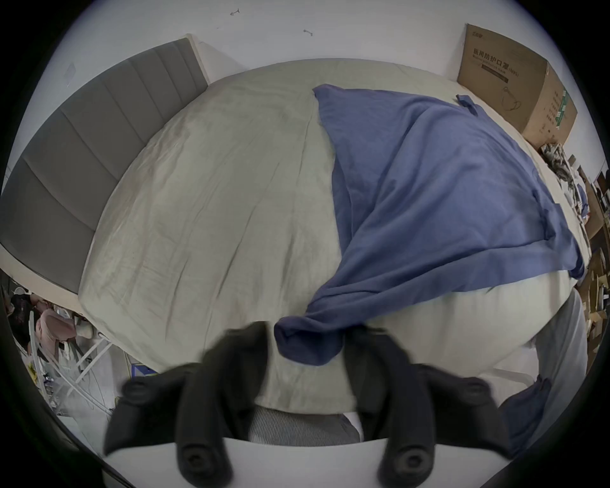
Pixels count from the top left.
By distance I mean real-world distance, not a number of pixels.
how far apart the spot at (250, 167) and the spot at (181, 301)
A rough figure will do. 173 mm
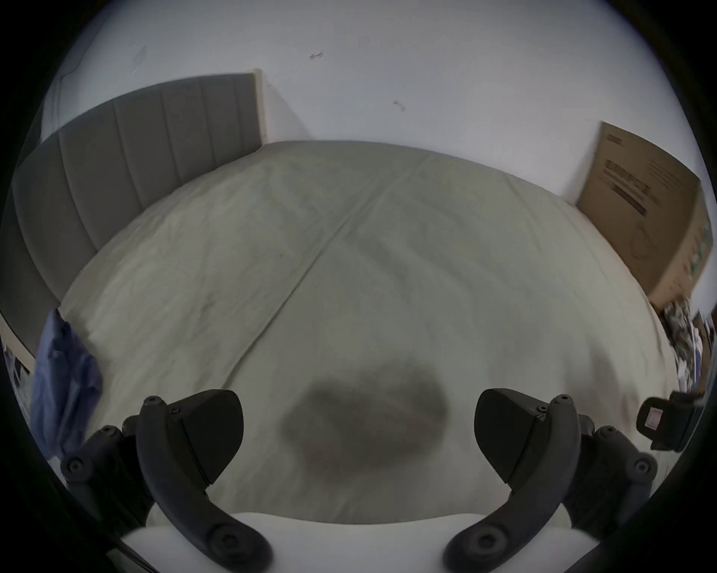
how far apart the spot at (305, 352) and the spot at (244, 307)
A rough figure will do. 70 mm
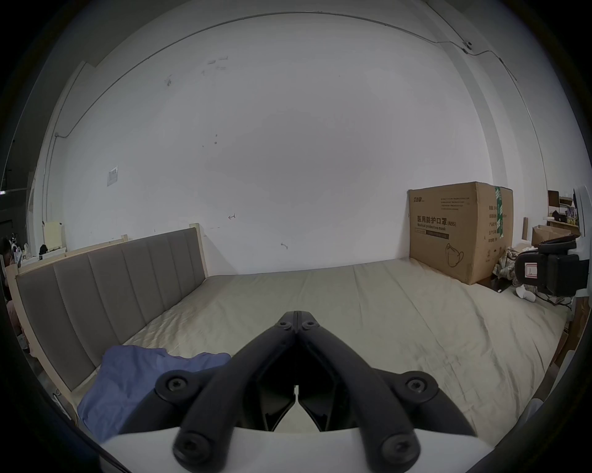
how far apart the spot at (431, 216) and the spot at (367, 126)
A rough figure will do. 737 mm
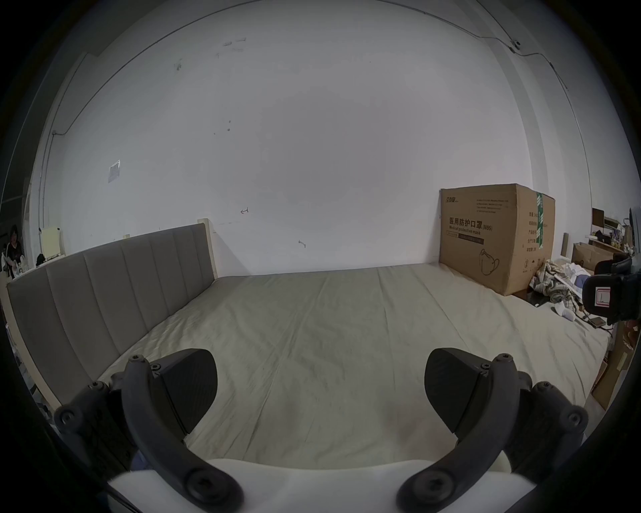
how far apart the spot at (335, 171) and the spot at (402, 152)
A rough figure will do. 443 mm
